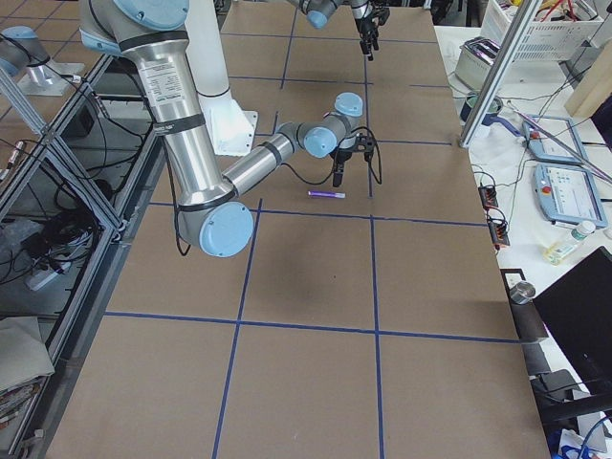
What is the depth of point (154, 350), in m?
0.978
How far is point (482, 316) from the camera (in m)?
1.033
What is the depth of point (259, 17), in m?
2.068
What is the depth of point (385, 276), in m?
1.108
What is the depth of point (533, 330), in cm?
104.7
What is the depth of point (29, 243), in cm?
199.6
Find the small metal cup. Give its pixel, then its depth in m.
(522, 293), 1.088 m
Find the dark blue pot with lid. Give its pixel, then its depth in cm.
(491, 117), 163.4 cm
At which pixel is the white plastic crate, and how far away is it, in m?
(557, 29), 1.846 m
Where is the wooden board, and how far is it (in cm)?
(596, 84), 158.8 cm
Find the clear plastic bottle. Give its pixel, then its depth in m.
(554, 254), 1.223 m
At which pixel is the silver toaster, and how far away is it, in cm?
(477, 55), 173.7 cm
